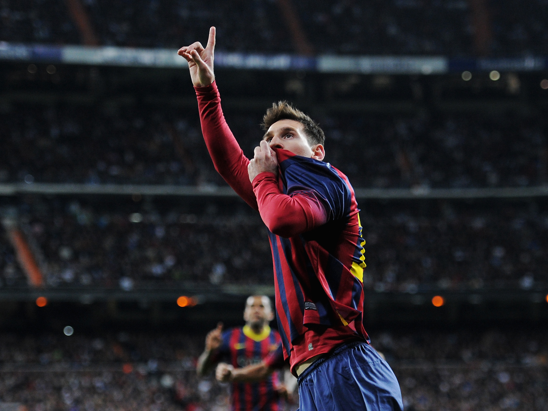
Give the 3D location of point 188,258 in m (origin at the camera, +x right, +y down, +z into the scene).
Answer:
(-4.02, 2.49, 31.43)

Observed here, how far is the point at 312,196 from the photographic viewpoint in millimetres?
2781

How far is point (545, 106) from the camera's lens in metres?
40.4

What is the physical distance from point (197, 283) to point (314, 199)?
92.4 ft

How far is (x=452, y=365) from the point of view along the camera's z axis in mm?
29253

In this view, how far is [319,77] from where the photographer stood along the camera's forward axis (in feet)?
129

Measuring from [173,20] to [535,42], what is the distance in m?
20.5

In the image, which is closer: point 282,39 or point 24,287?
point 24,287

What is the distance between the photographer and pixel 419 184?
36314 millimetres

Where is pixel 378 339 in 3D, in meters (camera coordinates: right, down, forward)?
(4.95, 6.32, 31.55)

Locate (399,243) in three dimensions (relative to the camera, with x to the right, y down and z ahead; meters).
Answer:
(6.27, 1.89, 33.31)

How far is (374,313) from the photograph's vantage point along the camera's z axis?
3349 centimetres

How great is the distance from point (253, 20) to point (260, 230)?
13.2 m

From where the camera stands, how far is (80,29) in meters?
35.2

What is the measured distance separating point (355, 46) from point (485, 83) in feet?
29.3

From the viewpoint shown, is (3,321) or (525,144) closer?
(3,321)

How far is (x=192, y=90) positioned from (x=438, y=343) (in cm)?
1980

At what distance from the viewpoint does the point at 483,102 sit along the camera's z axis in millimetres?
40612

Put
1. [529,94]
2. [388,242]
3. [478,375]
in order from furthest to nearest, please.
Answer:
[529,94], [388,242], [478,375]

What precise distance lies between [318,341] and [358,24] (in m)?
38.4

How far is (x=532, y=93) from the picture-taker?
132 ft

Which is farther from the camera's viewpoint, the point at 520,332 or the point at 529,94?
the point at 529,94

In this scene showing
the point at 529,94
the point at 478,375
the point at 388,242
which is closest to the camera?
the point at 478,375
